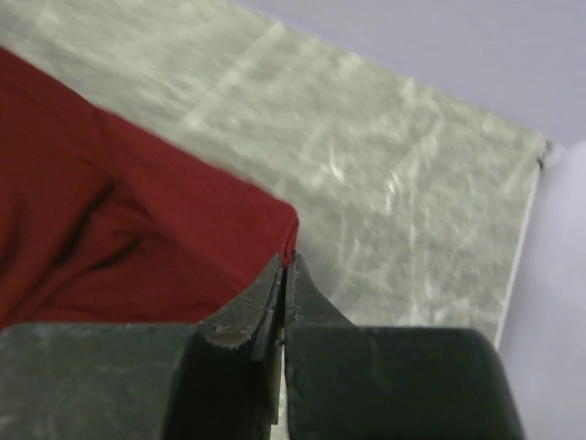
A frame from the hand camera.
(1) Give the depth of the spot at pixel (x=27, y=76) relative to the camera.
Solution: About 35 cm
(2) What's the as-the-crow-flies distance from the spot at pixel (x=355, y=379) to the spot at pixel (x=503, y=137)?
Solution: About 45 cm
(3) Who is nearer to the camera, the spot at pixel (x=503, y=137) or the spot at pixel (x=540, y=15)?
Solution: The spot at pixel (x=540, y=15)
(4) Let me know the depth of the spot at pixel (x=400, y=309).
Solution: About 35 cm
